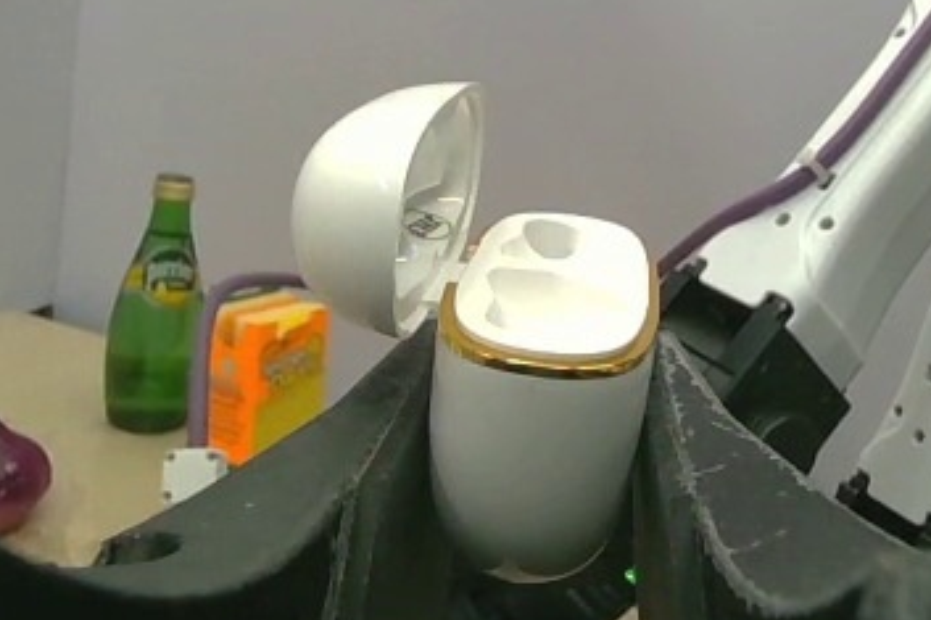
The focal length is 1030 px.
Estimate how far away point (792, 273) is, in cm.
37.3
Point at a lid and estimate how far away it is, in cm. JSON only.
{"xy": [389, 183], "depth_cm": 11.9}
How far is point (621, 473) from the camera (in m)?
0.11
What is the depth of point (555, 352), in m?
0.11
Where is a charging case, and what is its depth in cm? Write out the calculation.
Pixel: (552, 310)
Edge pixels: (381, 99), (616, 515)
Size in pixels = √((616 − 381)² + (515 − 99)²) = 478 px
Physical size ≈ 5.7 cm
Depth = focal length × physical size / size in pixels = 1030 × 5.7 / 478 = 12.3 cm
